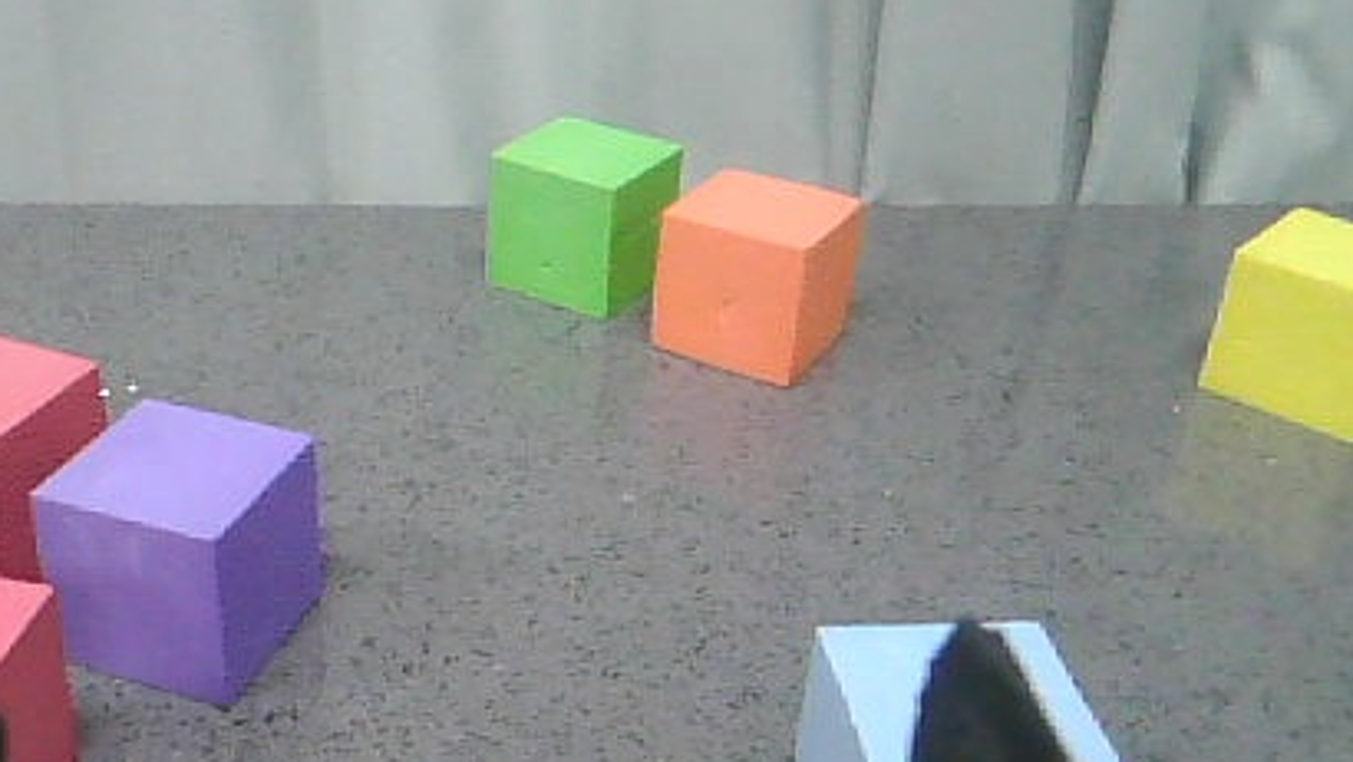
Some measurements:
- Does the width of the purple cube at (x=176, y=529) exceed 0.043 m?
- yes
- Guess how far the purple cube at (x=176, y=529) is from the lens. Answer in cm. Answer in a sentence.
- The camera sees the purple cube at (x=176, y=529) at a depth of 44.3 cm.
